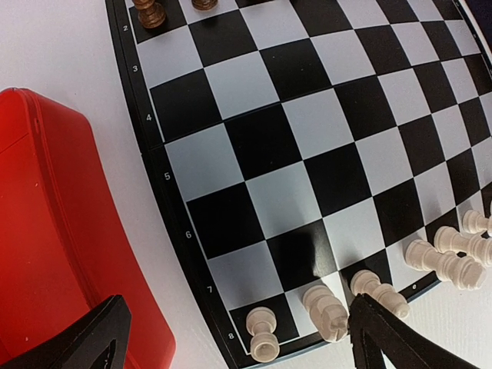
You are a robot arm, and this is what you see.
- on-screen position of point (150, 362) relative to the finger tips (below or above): below
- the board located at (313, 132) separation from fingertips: 3.7 inches
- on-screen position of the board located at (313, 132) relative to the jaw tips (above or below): above
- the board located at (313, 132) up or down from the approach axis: up
